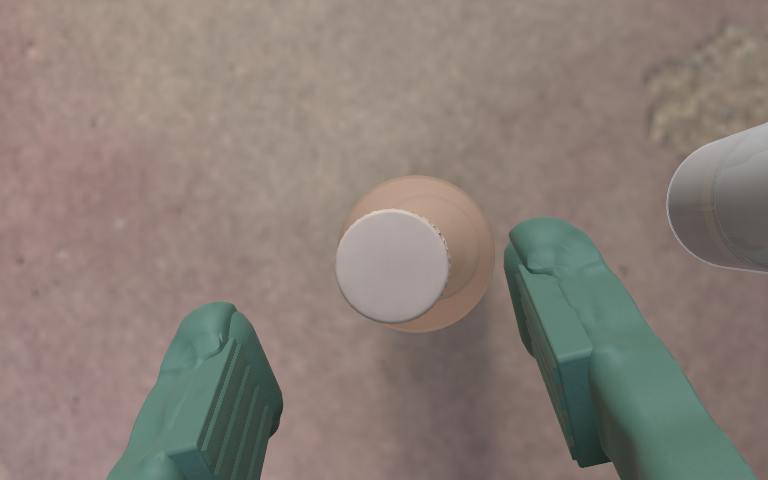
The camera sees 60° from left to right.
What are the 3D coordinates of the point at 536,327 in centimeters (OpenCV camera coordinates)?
(2.4, 1.4, 10.5)

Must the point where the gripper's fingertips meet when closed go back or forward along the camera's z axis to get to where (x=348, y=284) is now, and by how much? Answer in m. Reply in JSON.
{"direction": "forward", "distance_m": 0.031}

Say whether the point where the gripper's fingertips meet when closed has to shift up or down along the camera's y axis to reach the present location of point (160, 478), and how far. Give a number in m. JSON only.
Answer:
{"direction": "down", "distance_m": 0.017}

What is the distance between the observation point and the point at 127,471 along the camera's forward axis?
0.101 meters

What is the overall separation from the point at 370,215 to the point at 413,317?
0.090ft

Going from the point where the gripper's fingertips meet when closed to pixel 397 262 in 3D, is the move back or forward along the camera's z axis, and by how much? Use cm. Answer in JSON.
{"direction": "forward", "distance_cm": 3.0}

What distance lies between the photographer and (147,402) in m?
0.117

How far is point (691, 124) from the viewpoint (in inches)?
14.68

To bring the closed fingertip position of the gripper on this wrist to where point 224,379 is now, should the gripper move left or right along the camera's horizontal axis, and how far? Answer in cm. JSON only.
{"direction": "left", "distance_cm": 2.9}

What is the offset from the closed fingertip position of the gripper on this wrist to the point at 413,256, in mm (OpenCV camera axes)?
(7, -14, 30)

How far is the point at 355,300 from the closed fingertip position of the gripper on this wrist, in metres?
0.032

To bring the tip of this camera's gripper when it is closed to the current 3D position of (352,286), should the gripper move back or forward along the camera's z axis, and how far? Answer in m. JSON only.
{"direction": "forward", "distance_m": 0.031}

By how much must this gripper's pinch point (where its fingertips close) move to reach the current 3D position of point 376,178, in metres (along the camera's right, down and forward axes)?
(-0.005, -0.054, 0.258)

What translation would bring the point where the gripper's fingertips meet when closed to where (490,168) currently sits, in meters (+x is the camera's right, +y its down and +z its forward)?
(0.061, -0.059, 0.251)

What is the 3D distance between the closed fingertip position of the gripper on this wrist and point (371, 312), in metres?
0.031

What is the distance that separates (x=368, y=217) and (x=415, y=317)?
1.08 inches

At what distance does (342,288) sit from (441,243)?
1.07 inches

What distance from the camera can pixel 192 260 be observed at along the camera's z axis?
406 millimetres

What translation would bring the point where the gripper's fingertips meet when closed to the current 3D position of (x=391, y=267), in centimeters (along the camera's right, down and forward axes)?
(0.1, -1.1, 3.0)

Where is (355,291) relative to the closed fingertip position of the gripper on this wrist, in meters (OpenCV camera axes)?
(-0.008, -0.005, 0.031)
